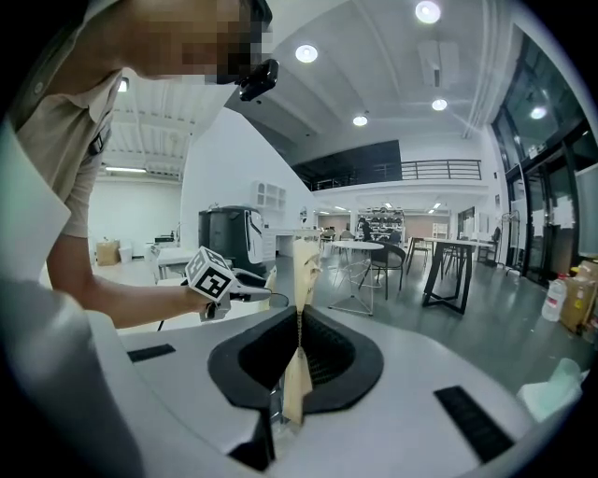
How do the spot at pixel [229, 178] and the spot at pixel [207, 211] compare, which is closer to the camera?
The spot at pixel [207, 211]
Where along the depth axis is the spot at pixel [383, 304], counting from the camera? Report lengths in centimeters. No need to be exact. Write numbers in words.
One hundred thirty-five centimetres
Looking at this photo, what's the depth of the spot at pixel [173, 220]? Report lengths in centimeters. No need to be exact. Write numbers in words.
Three hundred seventy-two centimetres
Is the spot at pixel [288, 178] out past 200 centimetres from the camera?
Yes
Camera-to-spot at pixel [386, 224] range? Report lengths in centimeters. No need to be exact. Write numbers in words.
Five hundred thirty-eight centimetres
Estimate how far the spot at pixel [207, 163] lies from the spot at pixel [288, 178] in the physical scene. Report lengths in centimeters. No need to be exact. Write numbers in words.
Two hundred fifty-two centimetres
